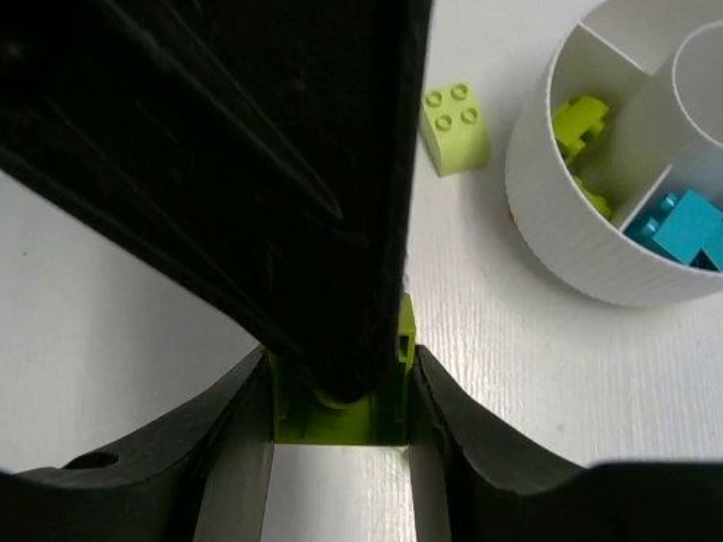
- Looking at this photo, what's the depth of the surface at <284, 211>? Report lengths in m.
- Maybe 0.087 metres.
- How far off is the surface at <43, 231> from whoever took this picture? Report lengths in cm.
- The camera is 32.4 centimetres from the surface at <43, 231>.
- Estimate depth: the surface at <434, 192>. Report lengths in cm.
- About 34.2 centimetres.
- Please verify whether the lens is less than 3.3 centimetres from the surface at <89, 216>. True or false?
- false
